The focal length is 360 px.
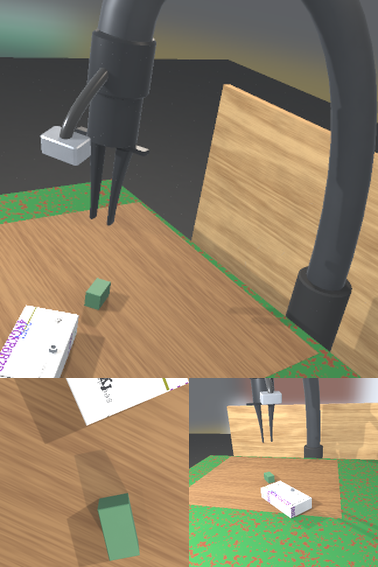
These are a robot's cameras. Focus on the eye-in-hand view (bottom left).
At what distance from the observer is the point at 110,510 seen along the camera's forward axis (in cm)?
24.5

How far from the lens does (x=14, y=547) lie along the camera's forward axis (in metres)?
0.284

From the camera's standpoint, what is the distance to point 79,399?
21.9cm

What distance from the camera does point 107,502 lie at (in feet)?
0.841

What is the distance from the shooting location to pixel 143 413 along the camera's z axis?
25.0 centimetres

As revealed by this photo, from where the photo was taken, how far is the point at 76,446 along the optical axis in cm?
25.9

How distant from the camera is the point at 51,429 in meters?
0.257
